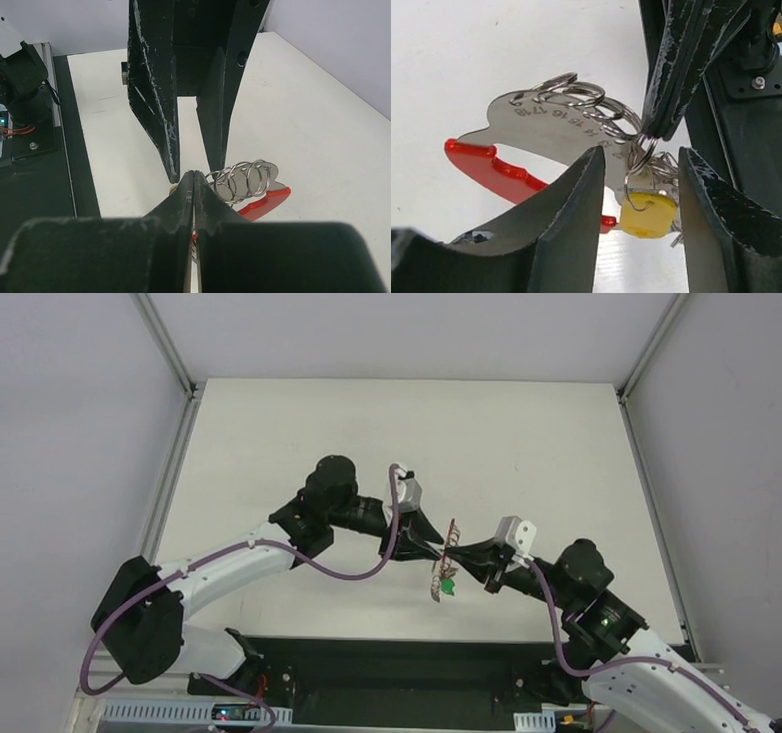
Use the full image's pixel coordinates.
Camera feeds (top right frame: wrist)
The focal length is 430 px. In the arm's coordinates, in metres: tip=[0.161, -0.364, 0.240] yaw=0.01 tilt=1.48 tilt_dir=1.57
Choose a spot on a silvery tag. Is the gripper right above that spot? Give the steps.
Silvery tag: pixel (547, 128)
Spot straight below the gripper: (637, 171)
Error right in the picture ≈ -0.034 m
Error up in the picture ≈ 0.012 m
Picture right, in the arm's axes = (cos(yaw), sin(yaw)) = (cos(0.01), sin(0.01)) = (1.000, 0.010)
Picture up, in the arm's axes = (-sin(yaw), cos(yaw)) = (-0.010, 1.000)
Move = error right × picture right + error up × picture up = -0.034 × (1.000, 0.010) + 0.012 × (-0.010, 1.000) = (-0.034, 0.012) m
Goal = tip + move = (0.161, -0.364) + (-0.034, 0.012) = (0.127, -0.352) m
Distance to move = √((-0.034)² + 0.012²) = 0.036 m
Lined up (within 0.02 m)? 0.036 ≥ 0.02, so no
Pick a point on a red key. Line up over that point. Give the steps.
Red key: pixel (496, 163)
Spot straight below the gripper: (637, 171)
Error right in the picture ≈ -0.058 m
Error up in the picture ≈ 0.012 m
Picture right, in the arm's axes = (cos(yaw), sin(yaw)) = (cos(0.01), sin(0.01)) = (1.000, 0.010)
Picture up, in the arm's axes = (-sin(yaw), cos(yaw)) = (-0.010, 1.000)
Move = error right × picture right + error up × picture up = -0.058 × (1.000, 0.010) + 0.012 × (-0.010, 1.000) = (-0.058, 0.011) m
Goal = tip + move = (0.161, -0.364) + (-0.058, 0.011) = (0.103, -0.353) m
Distance to move = √((-0.058)² + 0.011²) = 0.059 m
Lined up to begin with (within 0.02 m)? 0.059 ≥ 0.02, so no
